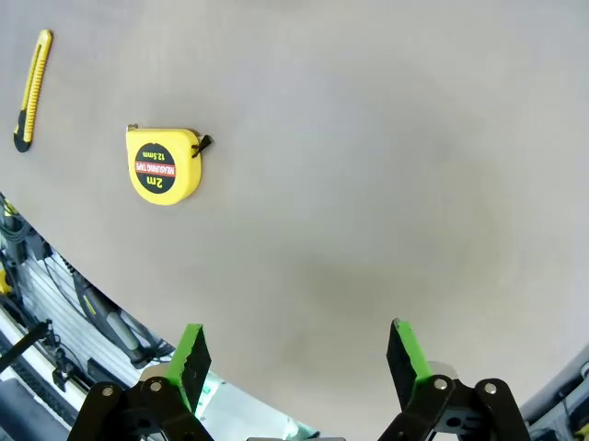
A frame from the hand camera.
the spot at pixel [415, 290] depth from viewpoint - 23.7 cm
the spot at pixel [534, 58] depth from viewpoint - 15.9 cm
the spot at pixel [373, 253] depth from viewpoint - 23.6 cm
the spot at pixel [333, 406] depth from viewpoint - 30.0 cm
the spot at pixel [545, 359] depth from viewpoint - 22.8 cm
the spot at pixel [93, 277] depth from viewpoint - 32.5 cm
